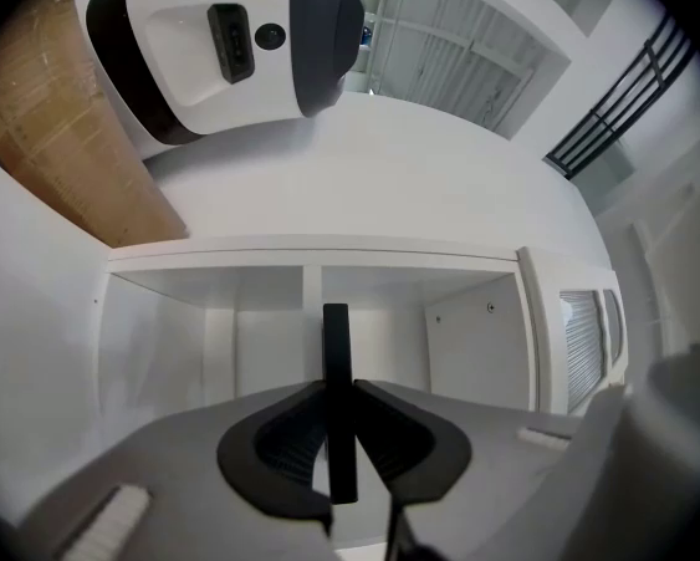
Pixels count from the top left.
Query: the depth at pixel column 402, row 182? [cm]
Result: Approximately 53.6 cm.
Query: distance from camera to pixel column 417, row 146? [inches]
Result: 24.9 in or so.
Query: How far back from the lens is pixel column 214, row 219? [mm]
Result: It's about 407 mm away.
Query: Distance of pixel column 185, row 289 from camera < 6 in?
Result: No.
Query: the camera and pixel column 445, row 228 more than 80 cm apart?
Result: No.
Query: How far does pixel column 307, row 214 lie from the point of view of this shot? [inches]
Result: Estimated at 17.6 in.
